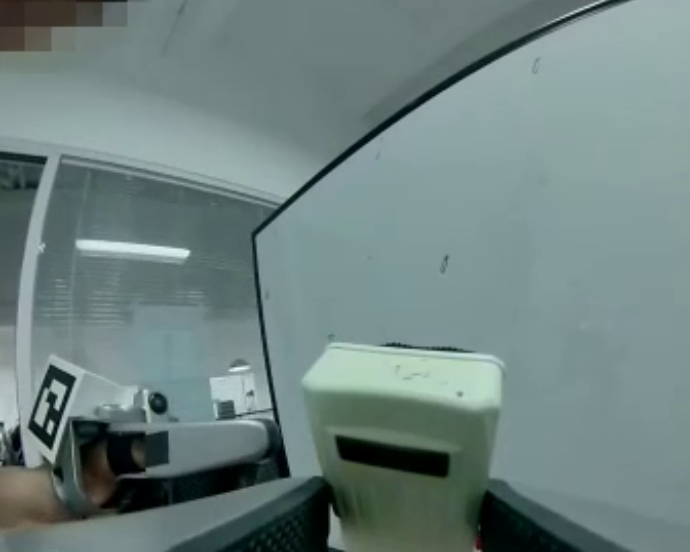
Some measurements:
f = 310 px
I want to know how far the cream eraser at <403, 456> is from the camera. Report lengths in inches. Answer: 3 inches
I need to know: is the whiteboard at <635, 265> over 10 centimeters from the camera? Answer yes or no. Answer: Yes
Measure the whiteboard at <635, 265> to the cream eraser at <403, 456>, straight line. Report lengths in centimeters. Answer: 40 centimeters
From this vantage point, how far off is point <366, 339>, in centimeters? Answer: 58 centimeters
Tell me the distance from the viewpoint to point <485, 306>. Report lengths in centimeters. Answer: 42 centimeters
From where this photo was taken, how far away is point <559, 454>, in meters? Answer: 0.31 meters
